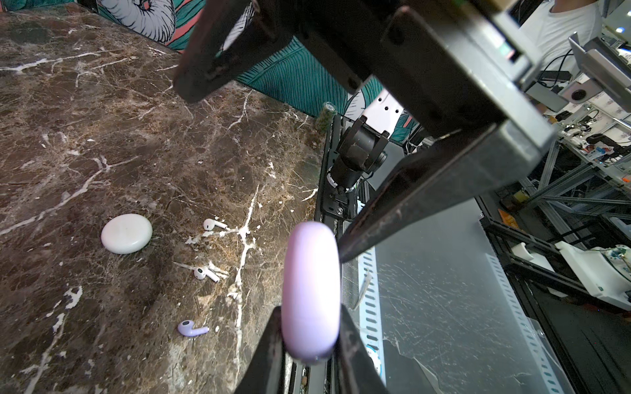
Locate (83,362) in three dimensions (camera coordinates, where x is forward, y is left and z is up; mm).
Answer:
(209, 214, -153)

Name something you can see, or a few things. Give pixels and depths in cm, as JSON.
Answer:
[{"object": "lilac puck-like charging case", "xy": [311, 293], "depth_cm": 7.3}, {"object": "white case", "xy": [127, 233], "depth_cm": 27.1}]

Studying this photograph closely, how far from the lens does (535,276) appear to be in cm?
59.2

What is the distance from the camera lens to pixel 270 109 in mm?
596

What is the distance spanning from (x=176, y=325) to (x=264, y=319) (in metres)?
0.100

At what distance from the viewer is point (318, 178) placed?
0.502 m

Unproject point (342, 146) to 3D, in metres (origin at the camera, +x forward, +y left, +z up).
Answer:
(0.418, -0.061, 0.078)

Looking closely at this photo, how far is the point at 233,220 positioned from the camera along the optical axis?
35.8 centimetres

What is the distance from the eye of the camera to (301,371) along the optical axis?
272 millimetres

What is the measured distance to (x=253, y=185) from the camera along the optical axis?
41.7 cm

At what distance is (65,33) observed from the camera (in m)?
0.477

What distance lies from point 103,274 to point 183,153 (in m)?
0.214

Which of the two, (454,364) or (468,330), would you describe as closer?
(454,364)

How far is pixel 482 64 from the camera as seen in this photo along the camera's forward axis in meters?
0.076

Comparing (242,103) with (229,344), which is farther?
(242,103)

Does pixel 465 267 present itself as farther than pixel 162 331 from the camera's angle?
Yes

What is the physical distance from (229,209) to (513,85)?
14.21 inches

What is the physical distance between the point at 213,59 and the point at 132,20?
81.8 cm
